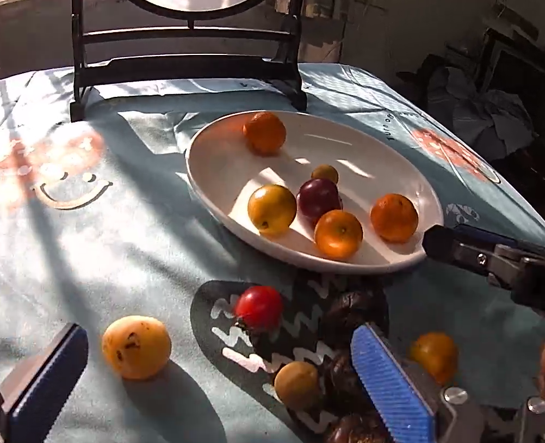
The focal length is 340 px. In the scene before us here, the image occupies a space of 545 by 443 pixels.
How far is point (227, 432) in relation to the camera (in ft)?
0.519

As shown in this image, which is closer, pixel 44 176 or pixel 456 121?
pixel 44 176

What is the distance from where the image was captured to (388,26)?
46.60 inches

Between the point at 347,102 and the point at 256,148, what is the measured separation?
0.283m

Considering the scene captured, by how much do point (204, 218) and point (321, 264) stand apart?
0.109 meters

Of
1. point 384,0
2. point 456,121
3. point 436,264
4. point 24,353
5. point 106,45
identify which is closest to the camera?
point 24,353

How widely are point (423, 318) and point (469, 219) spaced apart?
6.35 inches

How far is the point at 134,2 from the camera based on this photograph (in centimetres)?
39.3

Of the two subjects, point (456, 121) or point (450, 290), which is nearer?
point (450, 290)

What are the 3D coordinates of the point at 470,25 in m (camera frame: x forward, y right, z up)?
(1.217, 1.014, 0.939)

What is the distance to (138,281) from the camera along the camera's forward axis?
22.0 centimetres

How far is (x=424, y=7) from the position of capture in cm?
115.7

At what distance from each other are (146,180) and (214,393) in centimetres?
21.1

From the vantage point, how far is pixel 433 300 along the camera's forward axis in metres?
0.258

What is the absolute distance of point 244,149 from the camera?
36.5 cm

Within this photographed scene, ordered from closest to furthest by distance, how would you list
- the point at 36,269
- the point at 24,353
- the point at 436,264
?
the point at 24,353
the point at 36,269
the point at 436,264

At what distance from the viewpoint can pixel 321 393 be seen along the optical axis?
18.7cm

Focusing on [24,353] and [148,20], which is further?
[148,20]

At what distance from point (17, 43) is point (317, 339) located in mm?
1176

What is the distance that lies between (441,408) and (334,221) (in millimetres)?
182

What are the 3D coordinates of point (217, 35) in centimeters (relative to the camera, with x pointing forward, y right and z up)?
(46.1, -7.6, 29.2)

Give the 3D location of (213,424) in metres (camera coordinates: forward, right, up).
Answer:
(0.160, -0.029, -0.113)

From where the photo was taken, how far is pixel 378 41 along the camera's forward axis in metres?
1.206
